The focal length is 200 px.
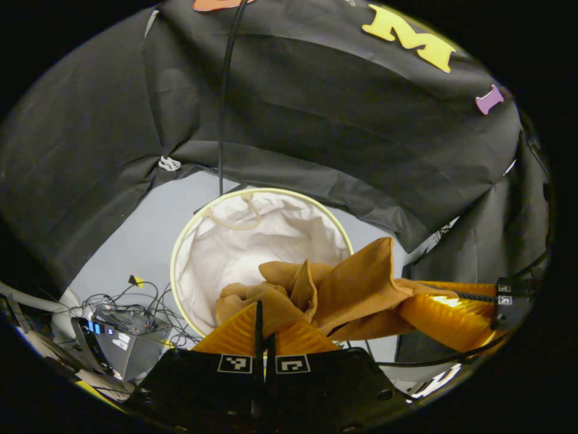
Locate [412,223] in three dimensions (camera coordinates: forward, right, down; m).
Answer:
(0.938, 0.712, 0.036)

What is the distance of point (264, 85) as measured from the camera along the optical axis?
1.554ft

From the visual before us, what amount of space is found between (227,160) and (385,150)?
65.7 centimetres

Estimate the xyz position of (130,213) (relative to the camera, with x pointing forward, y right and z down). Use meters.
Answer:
(0.684, -0.741, -0.023)

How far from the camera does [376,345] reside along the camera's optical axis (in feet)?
2.234

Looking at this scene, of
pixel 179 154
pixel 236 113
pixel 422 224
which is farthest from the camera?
pixel 422 224

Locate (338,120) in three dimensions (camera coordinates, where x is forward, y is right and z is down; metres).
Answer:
(0.564, 0.175, -0.370)

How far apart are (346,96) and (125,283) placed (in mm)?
1112

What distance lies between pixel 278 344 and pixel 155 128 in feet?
2.968

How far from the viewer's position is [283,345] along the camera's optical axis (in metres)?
0.090

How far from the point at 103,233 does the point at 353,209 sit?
1270 millimetres

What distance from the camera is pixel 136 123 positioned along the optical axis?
0.493 metres

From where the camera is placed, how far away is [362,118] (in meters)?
0.537

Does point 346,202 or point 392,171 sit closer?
point 392,171

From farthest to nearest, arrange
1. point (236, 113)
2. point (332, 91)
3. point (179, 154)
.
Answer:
point (179, 154)
point (236, 113)
point (332, 91)

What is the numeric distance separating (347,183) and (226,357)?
898 mm

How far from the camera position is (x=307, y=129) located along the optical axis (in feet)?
2.041

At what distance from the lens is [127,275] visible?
54.0 cm

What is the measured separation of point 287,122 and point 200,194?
52.9cm

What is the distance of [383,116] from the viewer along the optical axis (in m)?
0.507

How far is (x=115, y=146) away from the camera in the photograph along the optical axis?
1.573ft

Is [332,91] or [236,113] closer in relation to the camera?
[332,91]

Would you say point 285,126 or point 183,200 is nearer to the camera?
point 285,126
